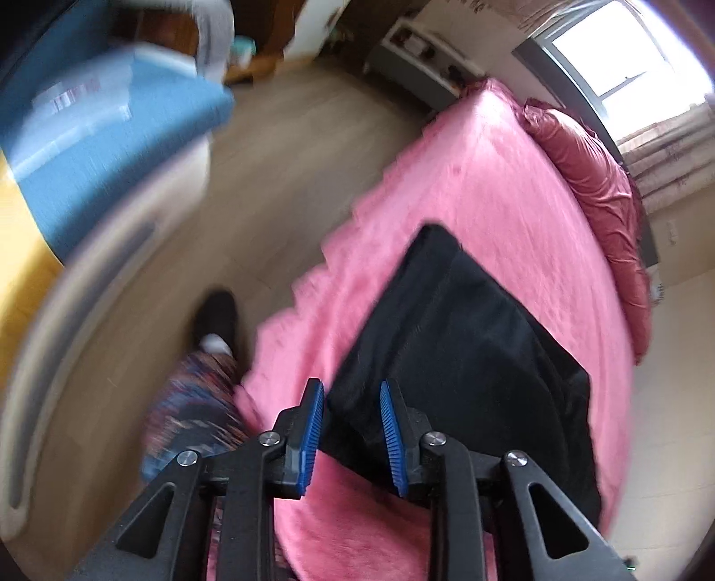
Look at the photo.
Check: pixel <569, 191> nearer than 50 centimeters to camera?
no

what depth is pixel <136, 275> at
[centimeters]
about 51.9 centimeters

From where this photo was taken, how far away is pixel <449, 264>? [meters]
about 0.218 meters

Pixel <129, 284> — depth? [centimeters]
about 50.7 centimeters

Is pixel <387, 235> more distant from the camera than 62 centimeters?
no

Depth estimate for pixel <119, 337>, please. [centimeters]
about 47.4 centimeters

